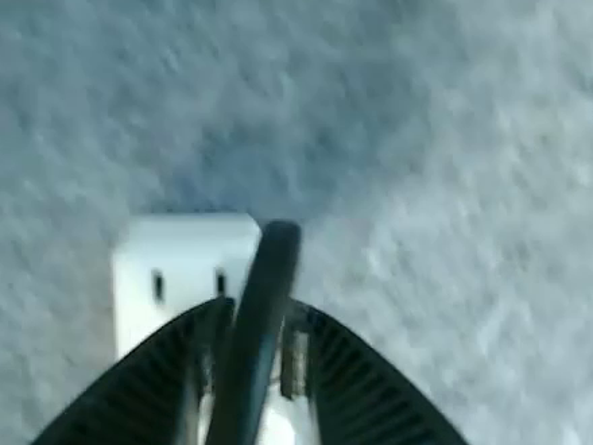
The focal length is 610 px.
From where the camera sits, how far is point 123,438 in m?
0.089

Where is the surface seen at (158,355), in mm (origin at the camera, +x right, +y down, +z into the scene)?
(-24, 23, 106)

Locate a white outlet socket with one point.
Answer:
(183,274)

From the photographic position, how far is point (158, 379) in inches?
4.00

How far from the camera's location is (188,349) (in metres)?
0.109

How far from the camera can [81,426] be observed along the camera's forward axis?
0.295 feet

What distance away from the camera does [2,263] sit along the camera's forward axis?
16.5cm

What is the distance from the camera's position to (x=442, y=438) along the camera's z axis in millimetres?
89

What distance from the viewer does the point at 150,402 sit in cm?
9.6

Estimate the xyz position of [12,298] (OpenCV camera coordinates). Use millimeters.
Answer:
(-78, 21, 168)

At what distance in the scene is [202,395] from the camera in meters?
0.110
